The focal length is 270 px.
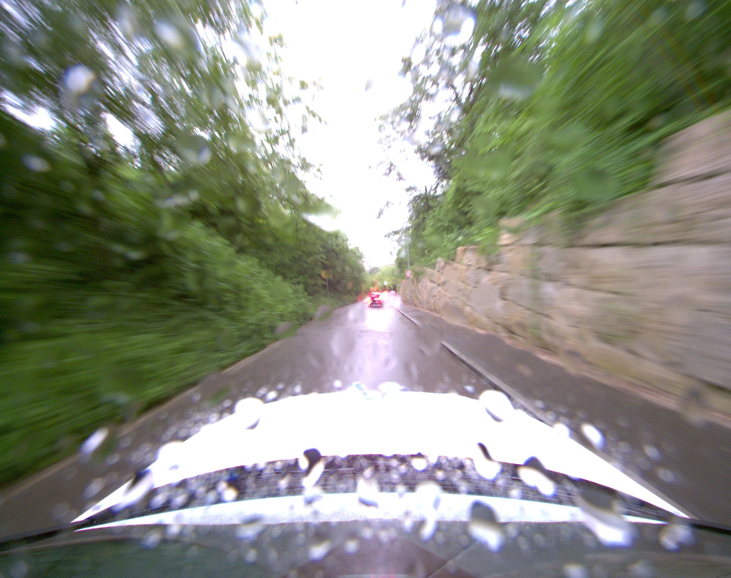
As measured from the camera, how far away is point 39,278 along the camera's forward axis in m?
2.91

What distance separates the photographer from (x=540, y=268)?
5848 millimetres

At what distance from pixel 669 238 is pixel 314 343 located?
7386mm

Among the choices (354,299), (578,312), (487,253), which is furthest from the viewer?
(354,299)

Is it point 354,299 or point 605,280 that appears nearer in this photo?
point 605,280

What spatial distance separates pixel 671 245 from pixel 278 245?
16.9m

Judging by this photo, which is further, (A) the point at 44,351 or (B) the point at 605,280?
(B) the point at 605,280

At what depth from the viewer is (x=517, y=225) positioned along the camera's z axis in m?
6.51

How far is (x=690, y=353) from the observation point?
10.0 feet

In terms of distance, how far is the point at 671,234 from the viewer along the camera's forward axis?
10.9ft

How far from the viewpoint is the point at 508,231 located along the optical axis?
749 centimetres

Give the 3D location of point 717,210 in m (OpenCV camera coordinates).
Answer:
(3.64, -0.79, 2.87)

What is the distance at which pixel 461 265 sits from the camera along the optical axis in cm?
1090

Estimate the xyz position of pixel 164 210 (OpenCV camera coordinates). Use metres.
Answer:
(-4.39, -1.62, 5.82)

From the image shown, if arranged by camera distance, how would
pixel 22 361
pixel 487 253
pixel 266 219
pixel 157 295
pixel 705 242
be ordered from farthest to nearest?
1. pixel 487 253
2. pixel 157 295
3. pixel 266 219
4. pixel 705 242
5. pixel 22 361

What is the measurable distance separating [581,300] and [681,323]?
5.25 ft

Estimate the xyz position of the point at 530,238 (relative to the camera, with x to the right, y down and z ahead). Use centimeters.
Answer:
(374, -113, 638)

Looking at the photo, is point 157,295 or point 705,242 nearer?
point 705,242

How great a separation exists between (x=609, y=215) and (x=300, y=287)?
497 inches

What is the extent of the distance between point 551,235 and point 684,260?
2067 mm

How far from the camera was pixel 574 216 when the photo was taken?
4.92m

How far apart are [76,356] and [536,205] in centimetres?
854

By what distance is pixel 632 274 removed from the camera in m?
3.81
